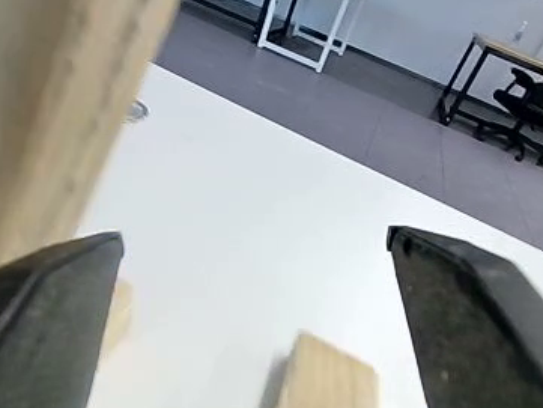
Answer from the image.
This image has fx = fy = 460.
Q1. the spot at (409, 298) further from lens than the spot at (334, 354)
Options: Yes | No
A1. No

Q2. Seen from the camera, which is farther off, the spot at (142, 337) or the spot at (458, 301)?
Options: the spot at (142, 337) | the spot at (458, 301)
A2. the spot at (142, 337)

Q3. Does the spot at (442, 377) sit beyond the 14 cm mark from the camera?
Options: Yes | No
A3. No

Q4. Camera distance of the spot at (72, 277)?
Options: 8 cm | 11 cm
A4. 8 cm

Q5. Estimate depth: the spot at (60, 250).
Options: 8 cm | 1 cm | 4 cm | 2 cm
A5. 8 cm

